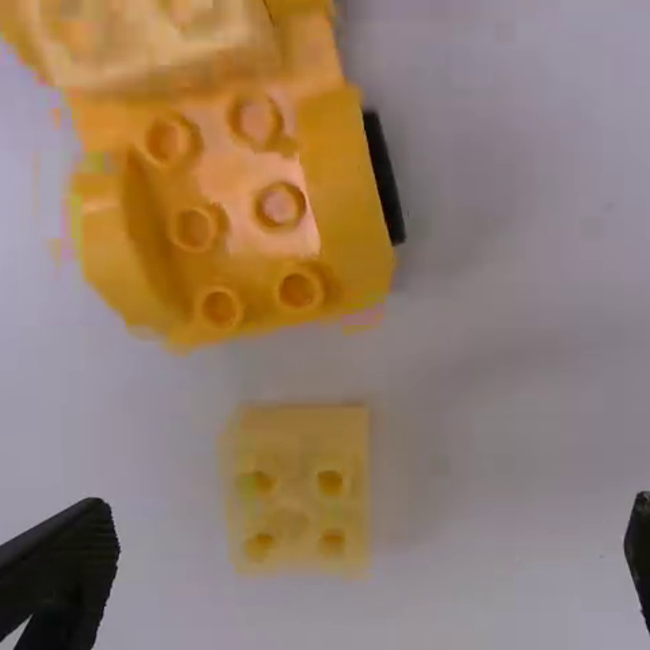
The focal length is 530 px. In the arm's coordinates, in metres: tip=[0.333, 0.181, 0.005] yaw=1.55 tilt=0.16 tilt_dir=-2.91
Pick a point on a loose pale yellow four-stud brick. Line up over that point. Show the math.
Loose pale yellow four-stud brick: pixel (298, 489)
Where the gripper would land: (374, 447)
Error right in the image ≈ -0.018 m
Error up in the image ≈ -0.008 m
Image right, in the arm's axes = (cos(yaw), sin(yaw)) = (cos(1.55), sin(1.55)) = (0.021, 1.000)
Image up, in the arm's axes = (-sin(yaw), cos(yaw)) = (-1.000, 0.021)
Move = error right * image right + error up * image up = -0.018 * (0.021, 1.000) + (-0.008) * (-1.000, 0.021) = (0.008, -0.018) m
Target = tip + move = (0.333, 0.181) + (0.008, -0.018) = (0.341, 0.163) m
Length of the move = sqrt(0.008^2 + (-0.018)^2) = 0.01970 m
Lined up already (within 0.02 m)? 0.01970 < 0.02, so yes
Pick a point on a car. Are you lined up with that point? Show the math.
Car: pixel (236, 230)
Where the gripper would land: (374, 447)
Error right in the image ≈ -0.026 m
Error up in the image ≈ 0.050 m
Image right, in the arm's axes = (cos(yaw), sin(yaw)) = (cos(1.55), sin(1.55)) = (0.021, 1.000)
Image up, in the arm's axes = (-sin(yaw), cos(yaw)) = (-1.000, 0.021)
Move = error right * image right + error up * image up = -0.026 * (0.021, 1.000) + 0.050 * (-1.000, 0.021) = (-0.051, -0.025) m
Target = tip + move = (0.333, 0.181) + (-0.051, -0.025) = (0.282, 0.156) m
Length of the move = sqrt((-0.051)^2 + (-0.025)^2) = 0.057 m
Lined up (within 0.02 m)? 0.057 >= 0.02, so no
